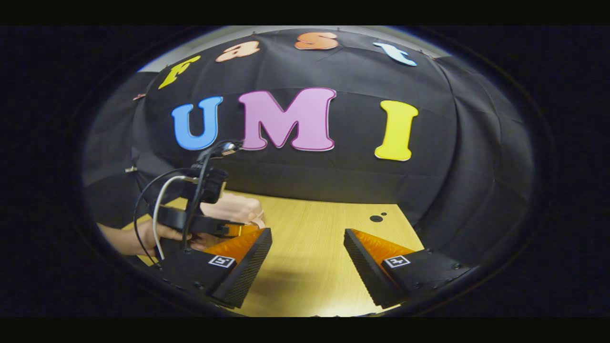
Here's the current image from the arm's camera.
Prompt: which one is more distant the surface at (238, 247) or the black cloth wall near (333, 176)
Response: black cloth wall near (333, 176)

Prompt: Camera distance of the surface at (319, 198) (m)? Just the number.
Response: 0.632

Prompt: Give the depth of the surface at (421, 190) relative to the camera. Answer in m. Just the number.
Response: 0.525

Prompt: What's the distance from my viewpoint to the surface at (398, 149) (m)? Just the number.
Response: 0.451

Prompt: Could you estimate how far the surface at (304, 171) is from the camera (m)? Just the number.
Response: 0.558

